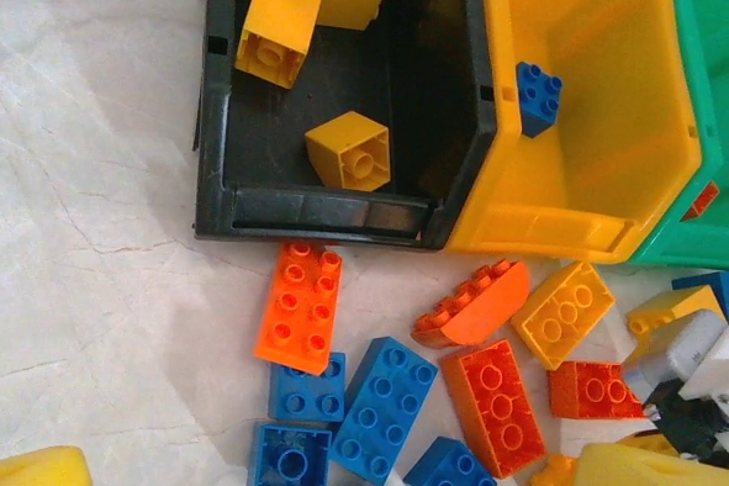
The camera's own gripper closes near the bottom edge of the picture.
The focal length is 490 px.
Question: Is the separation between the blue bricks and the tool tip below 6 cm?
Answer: No

